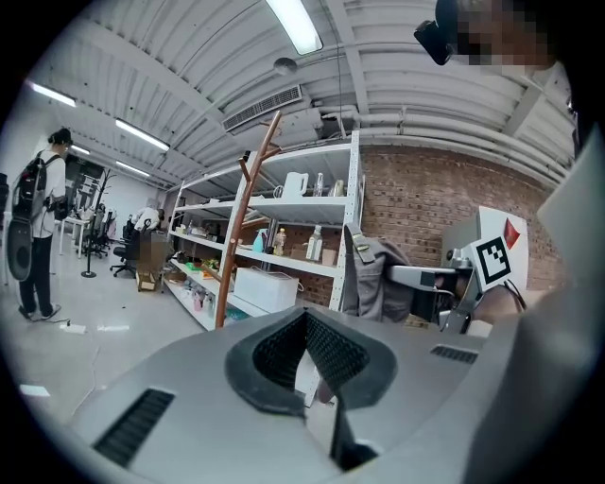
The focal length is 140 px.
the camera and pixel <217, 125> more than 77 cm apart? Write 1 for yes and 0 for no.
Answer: 1
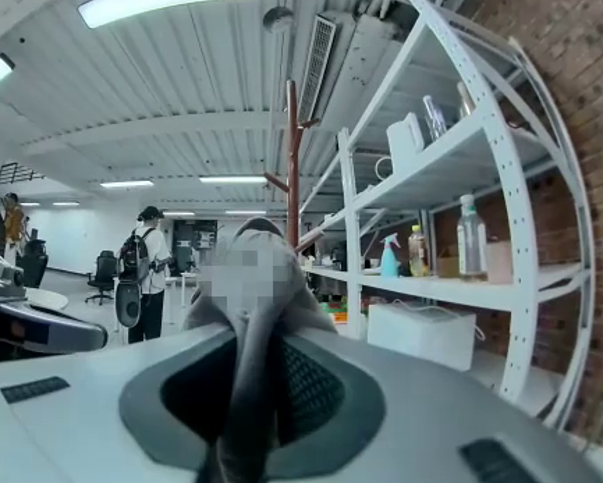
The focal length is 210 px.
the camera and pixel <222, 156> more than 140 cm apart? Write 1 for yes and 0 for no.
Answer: 1
